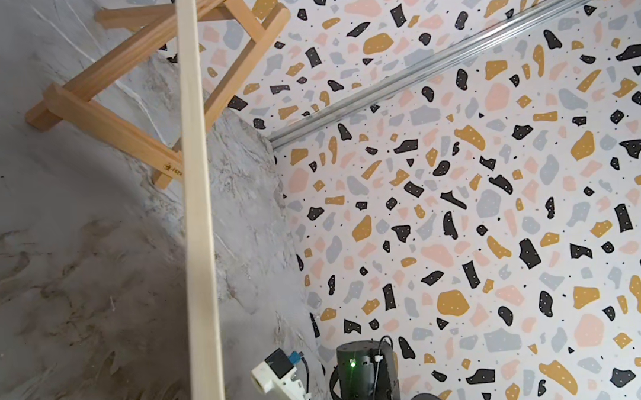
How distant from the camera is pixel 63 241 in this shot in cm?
40.6

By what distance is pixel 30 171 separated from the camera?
406 mm

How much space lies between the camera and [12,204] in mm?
378

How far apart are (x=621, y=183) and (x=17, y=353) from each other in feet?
2.844

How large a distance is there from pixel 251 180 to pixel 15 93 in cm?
43.3

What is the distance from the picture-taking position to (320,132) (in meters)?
0.963

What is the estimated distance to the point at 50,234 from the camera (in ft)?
1.302

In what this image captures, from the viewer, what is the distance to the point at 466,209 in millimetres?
789

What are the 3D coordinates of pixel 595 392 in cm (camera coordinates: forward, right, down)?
(62.1, 47.7, 31.2)

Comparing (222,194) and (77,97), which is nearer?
(77,97)

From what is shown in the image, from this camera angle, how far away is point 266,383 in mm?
467

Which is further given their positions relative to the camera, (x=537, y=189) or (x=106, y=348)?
(x=537, y=189)

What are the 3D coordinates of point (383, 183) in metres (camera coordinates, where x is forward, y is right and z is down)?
(0.877, 0.143, -0.030)

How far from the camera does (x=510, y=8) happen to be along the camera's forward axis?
2.479 feet

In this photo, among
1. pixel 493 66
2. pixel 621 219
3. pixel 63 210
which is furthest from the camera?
pixel 493 66

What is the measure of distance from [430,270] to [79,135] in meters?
0.620

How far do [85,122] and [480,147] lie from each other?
2.207 ft

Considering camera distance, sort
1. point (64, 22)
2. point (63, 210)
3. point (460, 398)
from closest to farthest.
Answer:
point (63, 210)
point (64, 22)
point (460, 398)

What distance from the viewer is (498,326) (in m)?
0.720

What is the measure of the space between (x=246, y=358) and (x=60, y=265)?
0.958ft

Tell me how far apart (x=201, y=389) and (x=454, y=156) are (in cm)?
79.3

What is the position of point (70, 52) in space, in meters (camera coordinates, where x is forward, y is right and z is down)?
(0.514, -0.286, -0.158)

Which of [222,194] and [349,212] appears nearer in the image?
[222,194]
